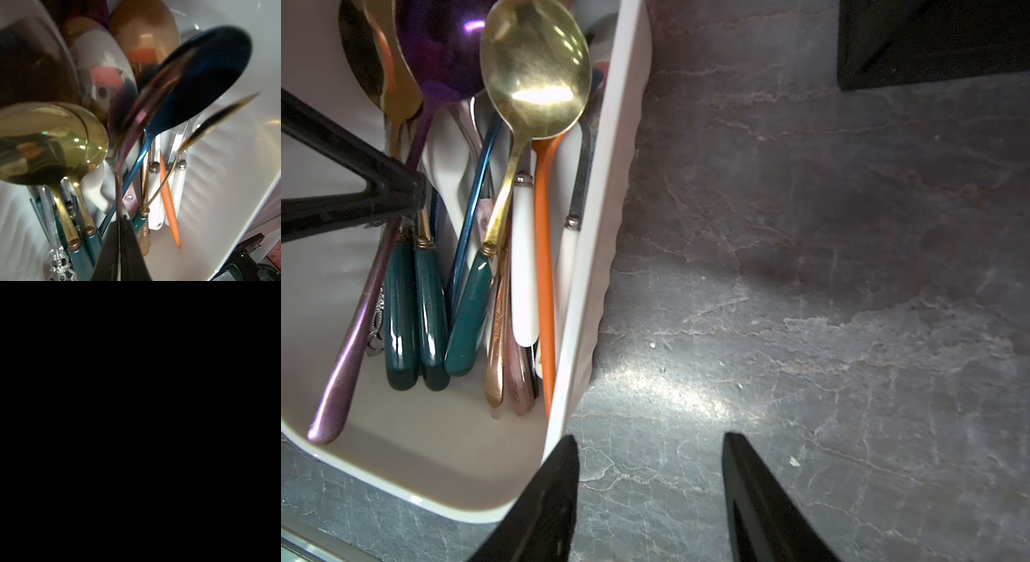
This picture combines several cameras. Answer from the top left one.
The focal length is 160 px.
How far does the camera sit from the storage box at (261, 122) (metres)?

0.105 m

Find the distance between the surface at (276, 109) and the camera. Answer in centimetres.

9.7 cm

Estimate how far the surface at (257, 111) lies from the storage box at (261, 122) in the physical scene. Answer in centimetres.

0.6 cm

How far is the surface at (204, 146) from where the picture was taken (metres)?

0.141 m

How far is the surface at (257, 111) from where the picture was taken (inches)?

4.1 in

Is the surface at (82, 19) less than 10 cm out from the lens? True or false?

true

